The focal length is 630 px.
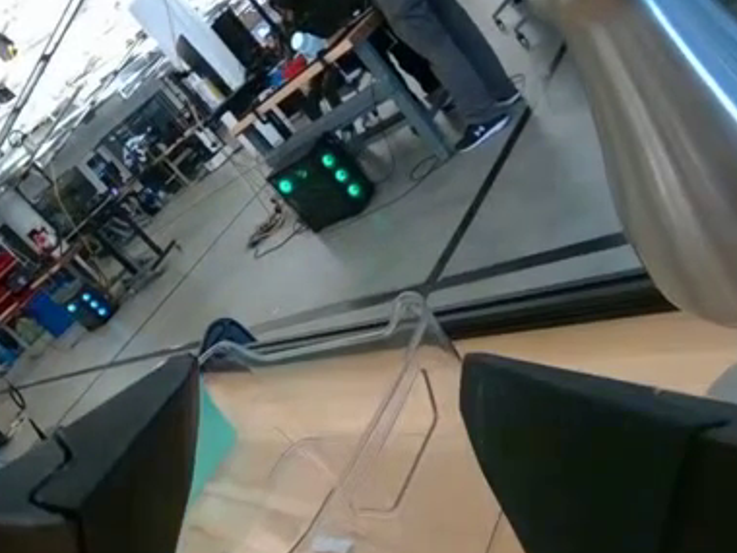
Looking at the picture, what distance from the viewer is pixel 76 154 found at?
4.936 meters

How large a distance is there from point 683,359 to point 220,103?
4.429m

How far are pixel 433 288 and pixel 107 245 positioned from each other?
372.9 centimetres

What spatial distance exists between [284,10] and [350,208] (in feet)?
3.876

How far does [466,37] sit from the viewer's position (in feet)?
10.361

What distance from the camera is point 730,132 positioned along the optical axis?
16.5cm

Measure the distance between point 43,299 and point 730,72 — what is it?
5573 mm

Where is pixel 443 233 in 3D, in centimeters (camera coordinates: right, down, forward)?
(31.4, -18.7, 281.4)

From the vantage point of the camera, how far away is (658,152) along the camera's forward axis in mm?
171

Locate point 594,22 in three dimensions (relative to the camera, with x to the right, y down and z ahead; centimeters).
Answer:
(5.4, -6.1, 16.0)

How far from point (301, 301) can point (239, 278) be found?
4.096ft

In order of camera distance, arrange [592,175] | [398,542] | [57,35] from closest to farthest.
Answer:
1. [398,542]
2. [592,175]
3. [57,35]

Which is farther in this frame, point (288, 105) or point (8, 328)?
point (8, 328)

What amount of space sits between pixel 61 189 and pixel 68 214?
0.711 ft

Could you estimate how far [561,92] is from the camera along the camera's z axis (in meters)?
3.180

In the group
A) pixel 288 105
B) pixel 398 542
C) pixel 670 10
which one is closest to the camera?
pixel 670 10

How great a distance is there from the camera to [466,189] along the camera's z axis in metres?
3.031

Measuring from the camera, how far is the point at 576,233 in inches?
84.49

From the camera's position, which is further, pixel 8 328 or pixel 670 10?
pixel 8 328

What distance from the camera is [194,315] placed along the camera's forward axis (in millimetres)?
4504

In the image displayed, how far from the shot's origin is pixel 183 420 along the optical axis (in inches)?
3.51

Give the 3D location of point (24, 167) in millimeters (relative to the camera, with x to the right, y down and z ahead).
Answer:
(-2759, -876, 4710)

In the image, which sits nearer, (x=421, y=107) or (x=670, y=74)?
(x=670, y=74)
